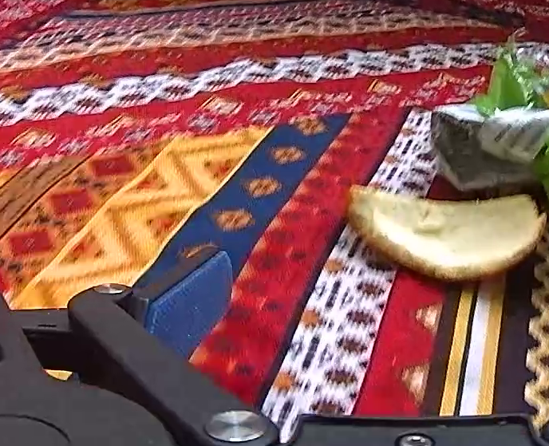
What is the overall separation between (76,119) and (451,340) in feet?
0.675

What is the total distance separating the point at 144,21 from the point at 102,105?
12.3 centimetres

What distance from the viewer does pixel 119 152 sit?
0.872ft

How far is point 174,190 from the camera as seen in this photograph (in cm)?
24.9

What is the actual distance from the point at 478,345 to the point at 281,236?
82mm

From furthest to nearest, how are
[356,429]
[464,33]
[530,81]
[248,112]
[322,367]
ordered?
[464,33]
[248,112]
[530,81]
[322,367]
[356,429]

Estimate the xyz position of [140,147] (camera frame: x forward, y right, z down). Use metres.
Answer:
(0.268, -0.062, -0.032)

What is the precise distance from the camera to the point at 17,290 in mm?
197

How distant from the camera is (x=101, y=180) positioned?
0.249 metres

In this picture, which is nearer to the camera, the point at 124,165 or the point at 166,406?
the point at 166,406

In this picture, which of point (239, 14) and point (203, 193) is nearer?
point (203, 193)

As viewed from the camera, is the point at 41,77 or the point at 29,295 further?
the point at 41,77

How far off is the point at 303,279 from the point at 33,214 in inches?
4.43

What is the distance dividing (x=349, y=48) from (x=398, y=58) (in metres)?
0.033

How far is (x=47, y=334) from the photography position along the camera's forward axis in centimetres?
9.9

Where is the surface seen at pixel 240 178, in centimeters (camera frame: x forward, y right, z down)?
(25.7, -1.5, -1.9)

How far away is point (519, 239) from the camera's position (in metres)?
0.200

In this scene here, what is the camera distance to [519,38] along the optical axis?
16.52 inches

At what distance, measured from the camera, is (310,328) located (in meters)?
0.192

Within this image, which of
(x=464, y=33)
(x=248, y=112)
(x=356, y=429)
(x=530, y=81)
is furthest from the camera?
(x=464, y=33)

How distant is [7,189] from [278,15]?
0.833 feet

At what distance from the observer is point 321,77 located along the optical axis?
333mm

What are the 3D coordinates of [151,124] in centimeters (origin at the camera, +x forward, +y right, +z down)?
(28.5, -6.1, -4.6)
